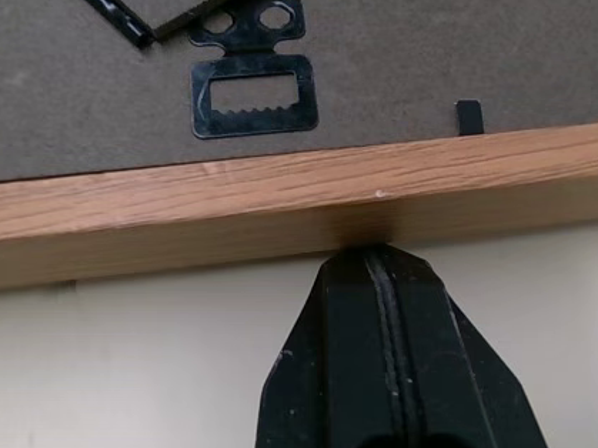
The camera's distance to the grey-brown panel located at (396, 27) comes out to 10 centimetres.
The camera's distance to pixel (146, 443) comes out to 9 centimetres.
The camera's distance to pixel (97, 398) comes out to 10 centimetres.
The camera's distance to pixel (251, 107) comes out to 9 centimetres.
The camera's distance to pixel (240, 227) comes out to 8 centimetres.
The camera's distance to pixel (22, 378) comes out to 10 centimetres.
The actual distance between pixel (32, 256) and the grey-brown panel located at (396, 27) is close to 7 centimetres.
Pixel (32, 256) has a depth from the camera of 8 centimetres.
